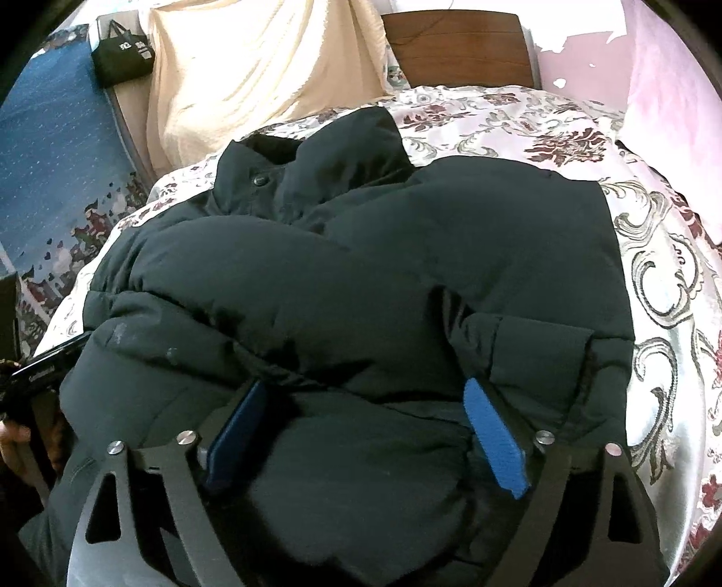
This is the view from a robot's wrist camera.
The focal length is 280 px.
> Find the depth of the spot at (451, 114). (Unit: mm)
~467 millimeters.
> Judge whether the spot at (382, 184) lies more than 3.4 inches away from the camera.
Yes.
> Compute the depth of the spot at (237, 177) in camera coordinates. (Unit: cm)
~25.3 centimeters.
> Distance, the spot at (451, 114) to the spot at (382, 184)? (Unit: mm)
~449 millimeters.
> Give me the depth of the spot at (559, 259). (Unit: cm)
~10.0 centimeters.
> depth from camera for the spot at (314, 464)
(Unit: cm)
~8.1 centimeters.
